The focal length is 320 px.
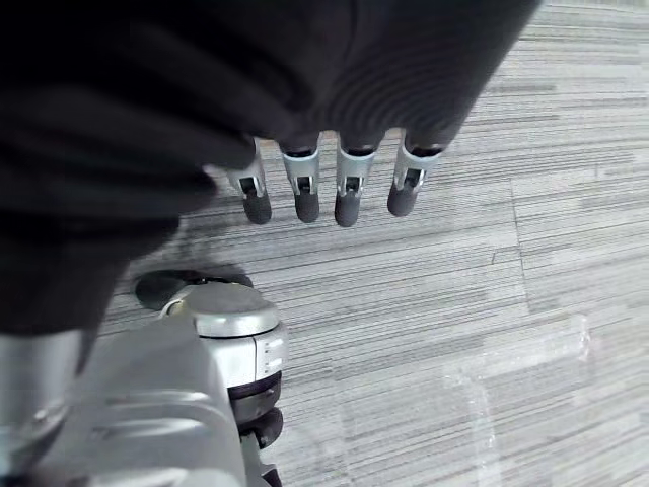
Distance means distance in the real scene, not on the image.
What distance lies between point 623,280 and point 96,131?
1.048 metres

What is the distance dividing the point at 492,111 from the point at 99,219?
83.0cm

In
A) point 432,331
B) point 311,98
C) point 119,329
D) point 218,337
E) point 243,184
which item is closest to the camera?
point 311,98

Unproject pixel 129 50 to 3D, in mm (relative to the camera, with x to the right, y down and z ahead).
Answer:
(-30, -35, 54)

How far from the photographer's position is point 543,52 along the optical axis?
0.733 m

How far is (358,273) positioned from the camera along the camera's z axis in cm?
63.9

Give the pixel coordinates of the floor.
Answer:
(506, 305)

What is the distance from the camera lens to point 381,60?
0.212 feet

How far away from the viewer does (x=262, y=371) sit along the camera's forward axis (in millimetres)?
288

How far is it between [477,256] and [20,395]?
0.739 meters

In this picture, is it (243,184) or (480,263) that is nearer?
(243,184)

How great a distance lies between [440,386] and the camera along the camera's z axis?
666 mm

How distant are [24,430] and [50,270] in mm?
74

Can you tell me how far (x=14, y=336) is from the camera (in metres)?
0.101

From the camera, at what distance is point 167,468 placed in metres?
0.165

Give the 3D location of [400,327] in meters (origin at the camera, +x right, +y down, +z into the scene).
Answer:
(0.187, 0.140, 0.654)

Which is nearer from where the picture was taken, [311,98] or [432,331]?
[311,98]

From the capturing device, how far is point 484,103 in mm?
697
